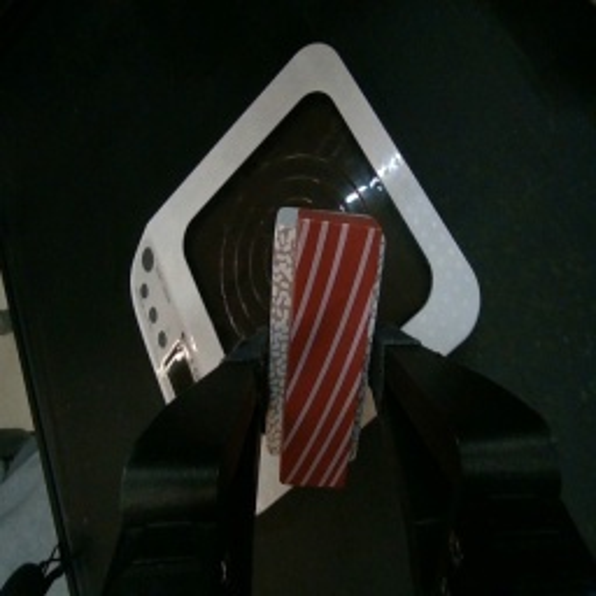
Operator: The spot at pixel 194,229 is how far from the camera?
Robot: 0.234 m.
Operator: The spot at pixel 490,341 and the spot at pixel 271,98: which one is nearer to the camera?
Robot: The spot at pixel 490,341.
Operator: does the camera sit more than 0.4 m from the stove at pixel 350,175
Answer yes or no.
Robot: No.
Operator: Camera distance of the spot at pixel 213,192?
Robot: 0.231 m.
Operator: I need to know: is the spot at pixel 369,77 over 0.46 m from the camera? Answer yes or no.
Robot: No.
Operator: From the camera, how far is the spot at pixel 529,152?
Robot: 0.193 m.
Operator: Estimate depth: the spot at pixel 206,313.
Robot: 0.225 m.
